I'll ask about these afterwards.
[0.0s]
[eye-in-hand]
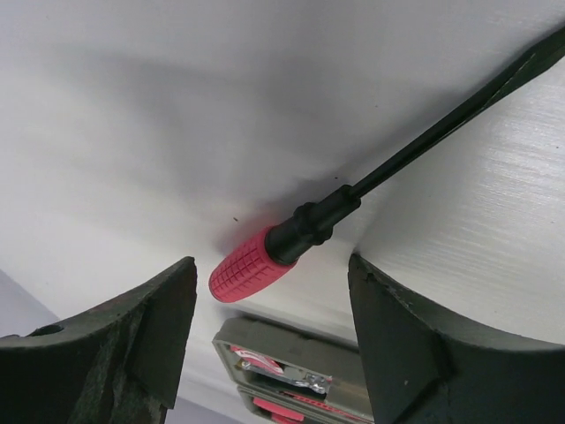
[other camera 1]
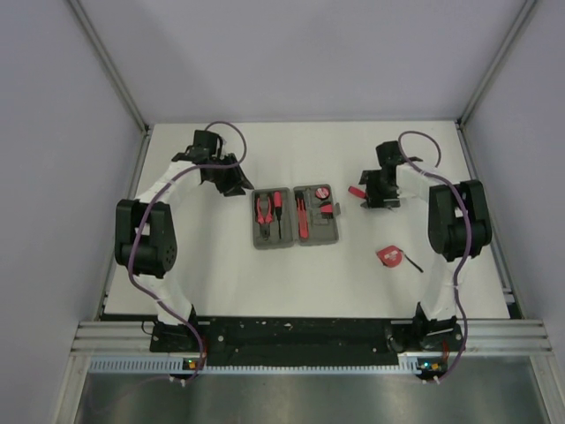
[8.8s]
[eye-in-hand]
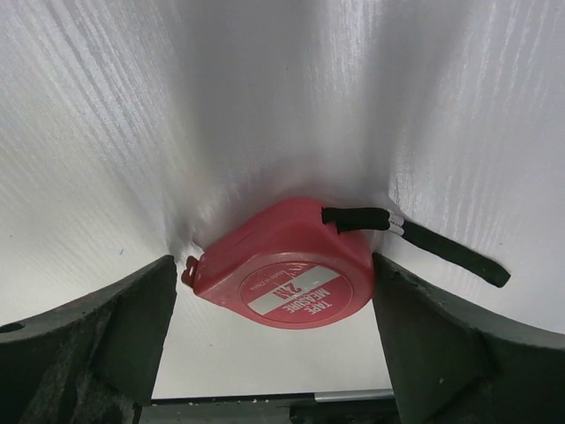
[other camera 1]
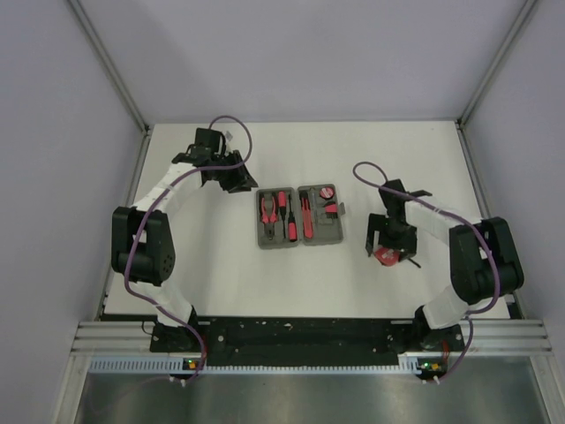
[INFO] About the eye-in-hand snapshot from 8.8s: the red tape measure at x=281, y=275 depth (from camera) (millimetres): 118
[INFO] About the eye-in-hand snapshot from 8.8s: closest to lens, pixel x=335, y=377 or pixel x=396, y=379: pixel x=396, y=379
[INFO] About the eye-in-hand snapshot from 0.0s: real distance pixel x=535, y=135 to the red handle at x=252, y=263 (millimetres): 104
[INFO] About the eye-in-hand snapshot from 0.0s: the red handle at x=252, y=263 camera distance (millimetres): 144
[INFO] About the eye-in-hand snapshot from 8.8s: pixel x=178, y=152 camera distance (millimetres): 111
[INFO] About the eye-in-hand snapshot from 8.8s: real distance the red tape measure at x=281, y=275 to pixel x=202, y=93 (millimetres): 63
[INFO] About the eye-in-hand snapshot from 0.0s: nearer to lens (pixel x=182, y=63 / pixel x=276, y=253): pixel x=182, y=63
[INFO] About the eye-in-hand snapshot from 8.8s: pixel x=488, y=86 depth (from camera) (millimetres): 93
